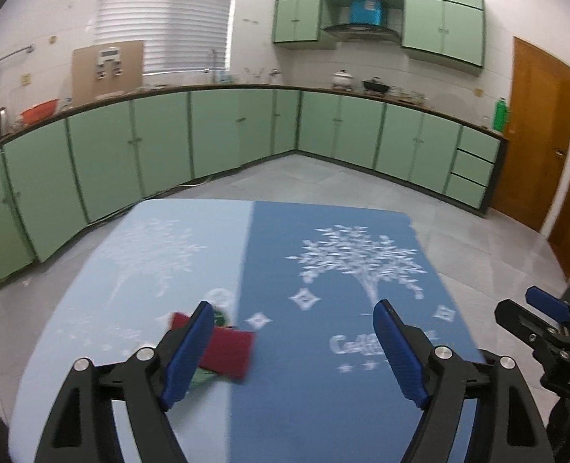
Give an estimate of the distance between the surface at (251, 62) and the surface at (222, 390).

approx. 2.90 metres

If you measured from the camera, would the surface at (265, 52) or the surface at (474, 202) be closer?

the surface at (474, 202)

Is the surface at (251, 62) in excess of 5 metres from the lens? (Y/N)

N

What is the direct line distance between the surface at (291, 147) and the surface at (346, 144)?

approx. 0.63 metres

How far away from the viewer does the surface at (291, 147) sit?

approx. 2.61 metres

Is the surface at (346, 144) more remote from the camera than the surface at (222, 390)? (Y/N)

Y

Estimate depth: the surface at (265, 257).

approx. 0.35 metres

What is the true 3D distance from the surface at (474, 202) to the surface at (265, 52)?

approx. 2.72 metres

